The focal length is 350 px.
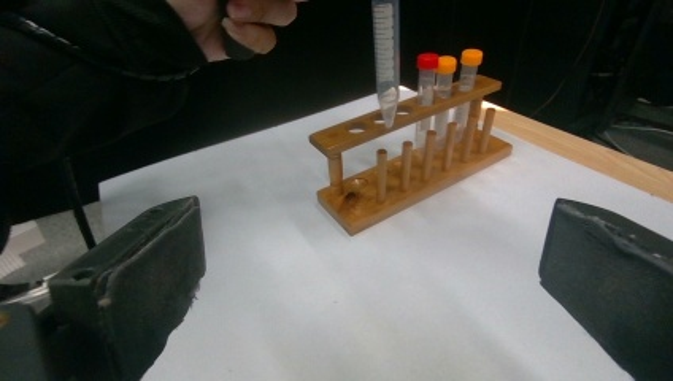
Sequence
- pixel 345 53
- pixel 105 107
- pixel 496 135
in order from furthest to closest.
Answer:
1. pixel 345 53
2. pixel 496 135
3. pixel 105 107

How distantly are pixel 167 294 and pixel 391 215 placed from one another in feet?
0.97

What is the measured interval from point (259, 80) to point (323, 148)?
79.4 cm

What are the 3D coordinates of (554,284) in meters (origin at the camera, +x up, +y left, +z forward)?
(-0.023, -0.053, 0.082)

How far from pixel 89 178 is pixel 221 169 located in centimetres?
87.3

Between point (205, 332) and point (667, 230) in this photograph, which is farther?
point (667, 230)

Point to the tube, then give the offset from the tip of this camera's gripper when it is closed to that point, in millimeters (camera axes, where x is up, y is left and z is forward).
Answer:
(384,54), offset (97, -23, 112)

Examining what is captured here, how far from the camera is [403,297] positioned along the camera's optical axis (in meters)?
0.28

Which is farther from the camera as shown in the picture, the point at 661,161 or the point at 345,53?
the point at 661,161

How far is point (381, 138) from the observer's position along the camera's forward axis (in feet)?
1.57

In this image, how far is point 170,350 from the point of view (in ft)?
0.85

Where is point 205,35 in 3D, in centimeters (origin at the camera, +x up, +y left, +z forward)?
(12.1, 10.1, 26.7)

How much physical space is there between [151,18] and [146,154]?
0.90 metres

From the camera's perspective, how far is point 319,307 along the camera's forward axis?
27.8 cm

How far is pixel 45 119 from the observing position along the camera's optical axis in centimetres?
26.5

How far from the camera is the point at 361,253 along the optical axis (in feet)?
1.05

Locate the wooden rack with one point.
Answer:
(373, 186)

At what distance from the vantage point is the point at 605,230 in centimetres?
6.9

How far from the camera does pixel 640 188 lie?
38.8 cm
